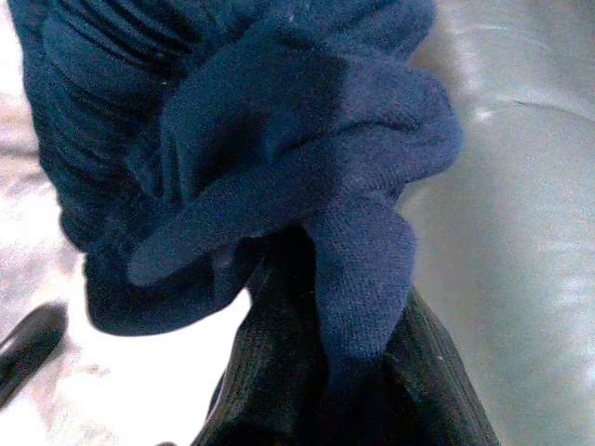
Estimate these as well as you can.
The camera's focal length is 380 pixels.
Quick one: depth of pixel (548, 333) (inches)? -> ~14.5in.
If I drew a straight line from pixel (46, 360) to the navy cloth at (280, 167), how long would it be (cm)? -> ~68.4cm.
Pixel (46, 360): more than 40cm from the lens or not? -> Yes.
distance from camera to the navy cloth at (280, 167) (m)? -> ~0.063m.
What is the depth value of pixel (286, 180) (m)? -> ~0.062m.
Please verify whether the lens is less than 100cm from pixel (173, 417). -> Yes.
